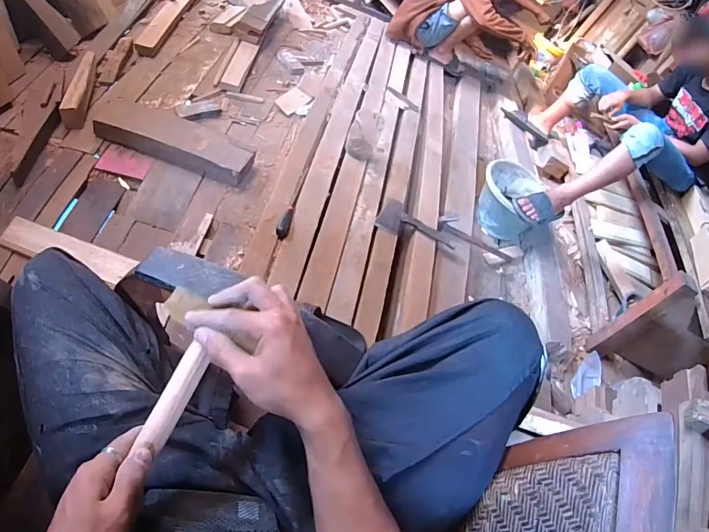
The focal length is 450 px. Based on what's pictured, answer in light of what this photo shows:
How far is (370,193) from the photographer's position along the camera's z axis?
1.41 metres

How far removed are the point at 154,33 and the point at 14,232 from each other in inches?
43.65

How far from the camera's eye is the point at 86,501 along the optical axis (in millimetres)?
263

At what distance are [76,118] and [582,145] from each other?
2.45 metres

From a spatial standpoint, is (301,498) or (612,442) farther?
(301,498)

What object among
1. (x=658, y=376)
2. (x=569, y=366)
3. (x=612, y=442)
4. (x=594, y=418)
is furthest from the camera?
(x=658, y=376)

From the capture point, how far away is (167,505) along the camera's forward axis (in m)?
0.35

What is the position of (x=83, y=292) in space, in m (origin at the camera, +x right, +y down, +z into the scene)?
(-0.348, 0.026, 0.500)

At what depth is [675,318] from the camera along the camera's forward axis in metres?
1.28

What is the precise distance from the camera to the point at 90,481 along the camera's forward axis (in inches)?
10.92

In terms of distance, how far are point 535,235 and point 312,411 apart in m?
1.48

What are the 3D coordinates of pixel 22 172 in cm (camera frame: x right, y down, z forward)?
(-108.0, -35.3, 115.8)

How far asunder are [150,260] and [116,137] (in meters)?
1.11

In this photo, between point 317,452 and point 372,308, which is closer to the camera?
point 317,452

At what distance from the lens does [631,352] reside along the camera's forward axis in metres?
1.50

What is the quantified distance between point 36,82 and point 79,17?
1.441 ft

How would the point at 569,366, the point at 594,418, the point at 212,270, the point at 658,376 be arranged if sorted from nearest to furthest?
1. the point at 212,270
2. the point at 594,418
3. the point at 569,366
4. the point at 658,376

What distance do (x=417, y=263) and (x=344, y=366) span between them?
2.779 ft

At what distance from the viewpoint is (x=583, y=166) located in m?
2.19

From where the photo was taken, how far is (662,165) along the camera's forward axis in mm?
1528

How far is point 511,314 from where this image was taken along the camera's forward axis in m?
0.47

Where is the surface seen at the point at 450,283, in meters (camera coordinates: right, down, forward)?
(0.297, 0.050, 1.359)

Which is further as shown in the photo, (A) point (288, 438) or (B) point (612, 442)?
(A) point (288, 438)
